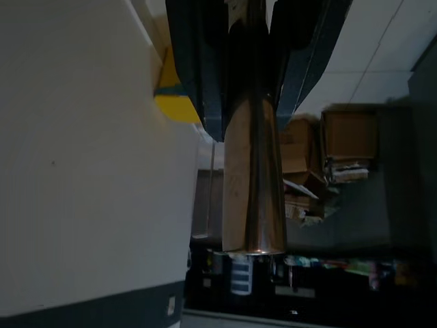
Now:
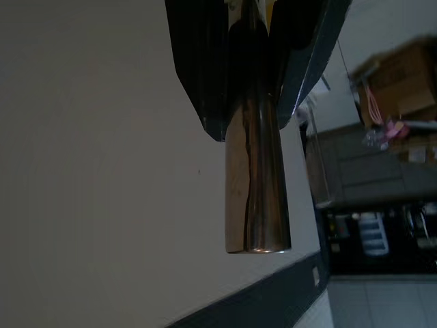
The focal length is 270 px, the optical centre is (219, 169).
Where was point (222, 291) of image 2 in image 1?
[28, 296]
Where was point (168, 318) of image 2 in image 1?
out of view
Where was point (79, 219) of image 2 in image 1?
out of view
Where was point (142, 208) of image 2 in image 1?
out of view
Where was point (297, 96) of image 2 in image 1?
on the gripper
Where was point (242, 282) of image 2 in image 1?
[65, 291]
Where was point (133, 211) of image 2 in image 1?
out of view
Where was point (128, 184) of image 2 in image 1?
out of view
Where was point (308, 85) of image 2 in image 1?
on the gripper
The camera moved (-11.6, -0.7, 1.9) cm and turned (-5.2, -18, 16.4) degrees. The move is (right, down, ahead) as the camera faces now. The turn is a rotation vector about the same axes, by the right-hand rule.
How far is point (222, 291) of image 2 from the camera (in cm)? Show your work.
Same point in image 1: (28, 296)
Lens distortion: small
Corrected for the turn = (28, 296) rotated by (5.2, 18, -16.4) degrees = (170, 283)
Parallax in x = 170 - 222 = -52 px
Pixels from centre = 170 - 219 = -49 px
Depth = (focal length * move right - pixels from centre * move ahead) / parallax = (270 * (-11.6) - (-49) * 1.9) / (-52) = (-3132 - (-93.1)) / (-52) = -3038.9 / (-52) = 58.4 cm
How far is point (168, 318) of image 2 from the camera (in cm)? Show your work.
Same point in image 1: out of view, so can't triangulate
Depth: about 43.6 cm
